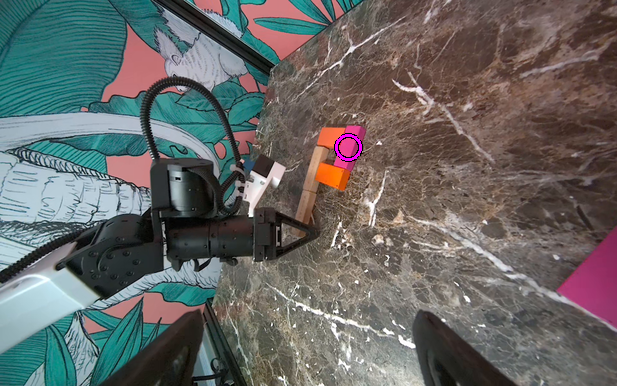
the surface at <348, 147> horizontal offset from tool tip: right: 6.1 cm
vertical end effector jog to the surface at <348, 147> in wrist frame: up: 0.8 cm
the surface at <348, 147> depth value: 31.9 cm
